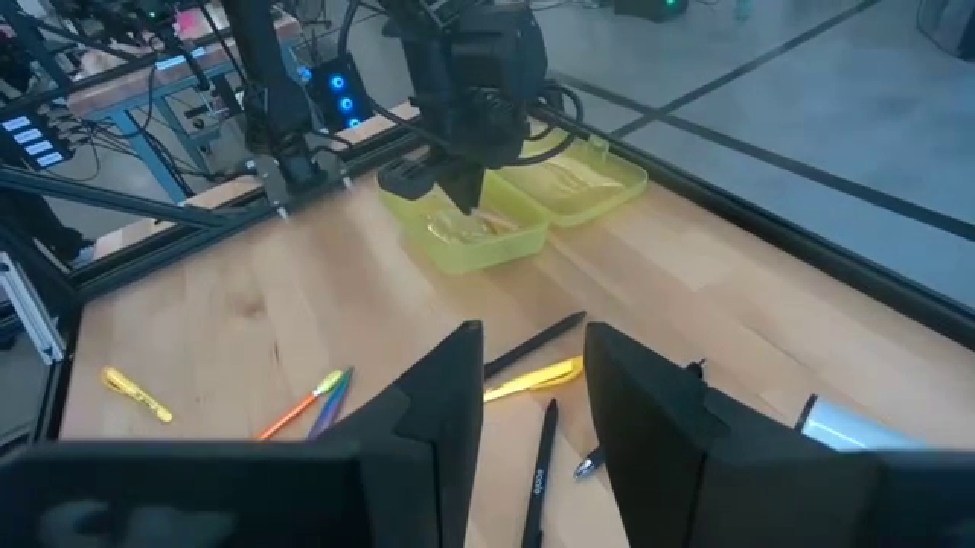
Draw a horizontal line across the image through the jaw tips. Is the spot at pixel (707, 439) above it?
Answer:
no
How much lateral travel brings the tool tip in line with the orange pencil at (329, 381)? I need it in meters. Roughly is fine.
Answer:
0.16 meters to the left
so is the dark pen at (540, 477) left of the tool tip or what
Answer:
no
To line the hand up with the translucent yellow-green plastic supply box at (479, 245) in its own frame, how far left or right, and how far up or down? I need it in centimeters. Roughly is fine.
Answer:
2 centimeters to the left; 10 centimeters down
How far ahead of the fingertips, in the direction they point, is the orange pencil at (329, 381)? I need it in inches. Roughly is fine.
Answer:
12 inches
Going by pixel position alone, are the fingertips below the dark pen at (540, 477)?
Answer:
no
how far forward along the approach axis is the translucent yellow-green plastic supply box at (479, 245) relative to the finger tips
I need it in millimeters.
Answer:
387 millimeters
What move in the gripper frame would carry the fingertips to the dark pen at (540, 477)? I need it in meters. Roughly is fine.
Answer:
0.03 meters to the right; 0.22 meters down; 0.20 meters forward
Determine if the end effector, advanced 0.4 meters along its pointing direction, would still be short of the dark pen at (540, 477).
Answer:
no
